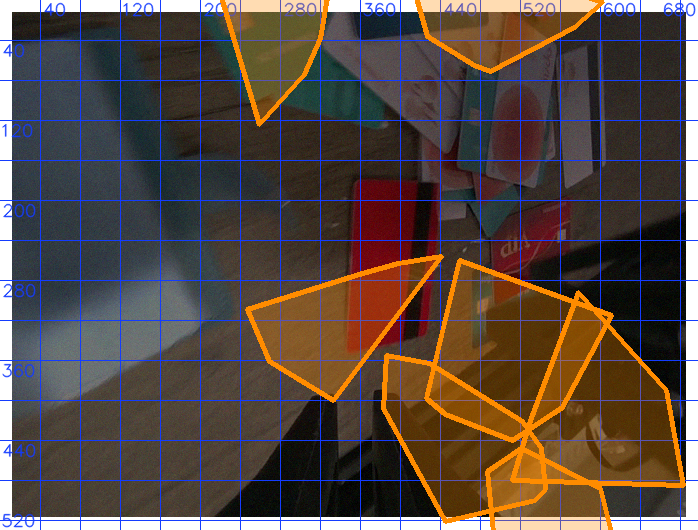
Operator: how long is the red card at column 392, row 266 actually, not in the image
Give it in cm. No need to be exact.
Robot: About 9 cm
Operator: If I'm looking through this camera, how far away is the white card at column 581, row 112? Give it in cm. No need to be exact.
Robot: About 28 cm
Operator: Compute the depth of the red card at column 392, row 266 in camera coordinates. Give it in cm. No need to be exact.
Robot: About 21 cm
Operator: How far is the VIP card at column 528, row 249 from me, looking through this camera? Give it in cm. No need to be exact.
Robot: About 27 cm
